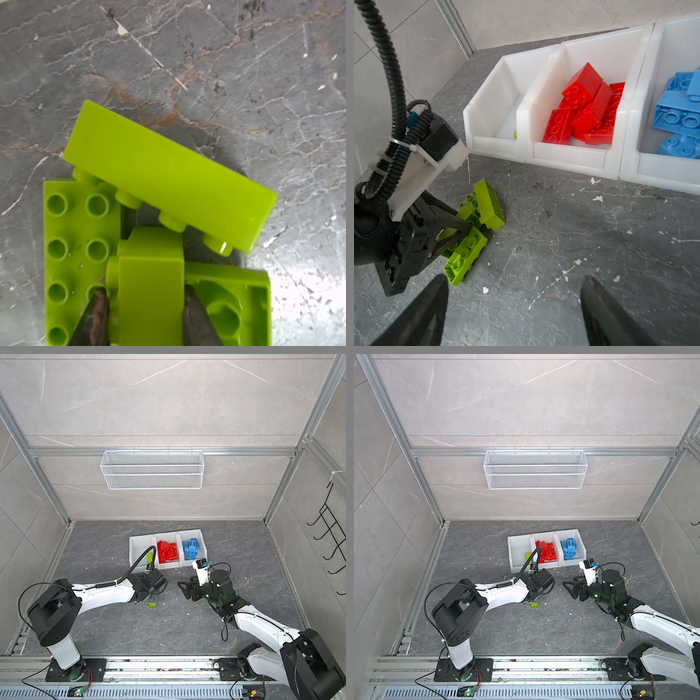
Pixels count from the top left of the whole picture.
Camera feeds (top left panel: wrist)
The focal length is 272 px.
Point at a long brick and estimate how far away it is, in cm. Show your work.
Position in the image: (168, 182)
Edges: (71, 135), (262, 230)
Apparent size = sqrt((262 - 71)**2 + (230 - 135)**2) = 213 px
Physical size ~ 6.3 cm
Depth = focal length * physical size / apparent size = 272 * 6.3 / 213 = 8.0 cm
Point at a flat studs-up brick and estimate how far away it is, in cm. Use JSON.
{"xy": [80, 258], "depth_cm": 10.8}
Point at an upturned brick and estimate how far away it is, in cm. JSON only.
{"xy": [233, 309], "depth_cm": 9.7}
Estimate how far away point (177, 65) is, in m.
0.112
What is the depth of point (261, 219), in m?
0.079
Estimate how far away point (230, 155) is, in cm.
11.1
